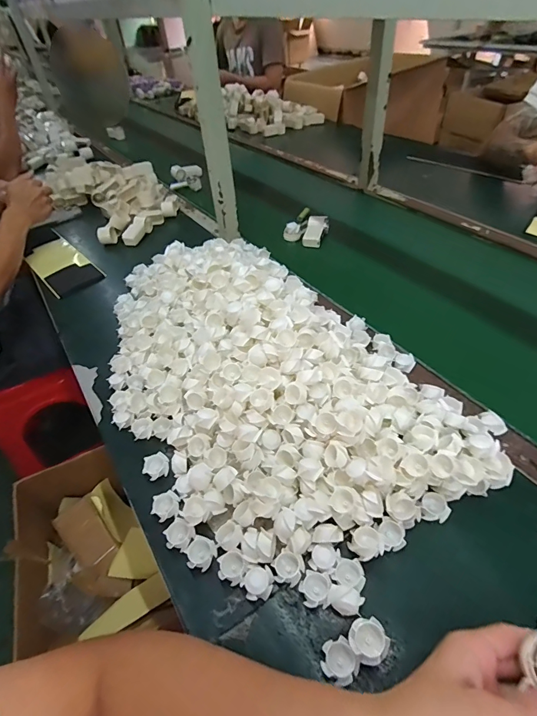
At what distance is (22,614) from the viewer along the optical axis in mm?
734

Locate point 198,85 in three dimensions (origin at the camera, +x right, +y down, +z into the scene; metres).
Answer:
(-0.129, -0.504, 0.701)

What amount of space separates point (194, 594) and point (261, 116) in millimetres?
1822

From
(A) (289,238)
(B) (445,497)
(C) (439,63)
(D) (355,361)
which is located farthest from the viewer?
(C) (439,63)

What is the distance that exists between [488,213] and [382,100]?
51.6 centimetres

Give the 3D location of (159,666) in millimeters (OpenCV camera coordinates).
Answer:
(-92, 260, 320)

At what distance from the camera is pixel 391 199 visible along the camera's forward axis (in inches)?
39.43

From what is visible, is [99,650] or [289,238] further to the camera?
[289,238]

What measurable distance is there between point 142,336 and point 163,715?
46.0cm

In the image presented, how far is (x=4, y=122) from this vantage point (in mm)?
1253

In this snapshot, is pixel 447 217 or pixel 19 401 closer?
pixel 447 217

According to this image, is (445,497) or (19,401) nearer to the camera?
(445,497)

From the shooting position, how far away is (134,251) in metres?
0.933

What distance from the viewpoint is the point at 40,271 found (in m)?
0.923

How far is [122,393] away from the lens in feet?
1.813

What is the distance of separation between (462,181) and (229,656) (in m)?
1.338

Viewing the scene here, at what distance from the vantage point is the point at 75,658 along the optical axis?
0.315 meters

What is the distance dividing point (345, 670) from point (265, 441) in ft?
0.751

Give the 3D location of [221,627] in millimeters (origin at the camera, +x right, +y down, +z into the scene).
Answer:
(-45, 262, 368)

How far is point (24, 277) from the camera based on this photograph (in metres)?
1.109

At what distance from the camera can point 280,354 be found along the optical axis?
19.36 inches

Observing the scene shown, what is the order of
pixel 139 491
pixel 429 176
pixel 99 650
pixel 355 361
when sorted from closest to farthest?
pixel 99 650, pixel 139 491, pixel 355 361, pixel 429 176

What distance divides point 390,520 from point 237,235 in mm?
702
